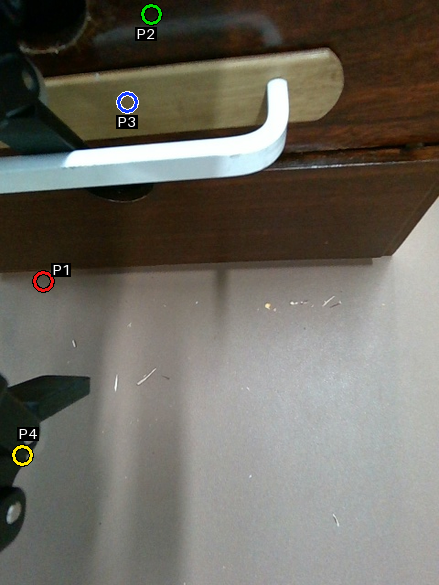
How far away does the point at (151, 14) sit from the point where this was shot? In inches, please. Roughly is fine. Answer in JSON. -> {"estimate_in": 4}
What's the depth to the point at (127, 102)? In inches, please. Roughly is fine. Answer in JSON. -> {"estimate_in": 5}
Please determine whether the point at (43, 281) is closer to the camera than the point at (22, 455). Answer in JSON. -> {"estimate": false}
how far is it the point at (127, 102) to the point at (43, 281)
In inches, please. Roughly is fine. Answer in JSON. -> {"estimate_in": 8}
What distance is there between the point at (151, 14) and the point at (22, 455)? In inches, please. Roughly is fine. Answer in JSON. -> {"estimate_in": 5}
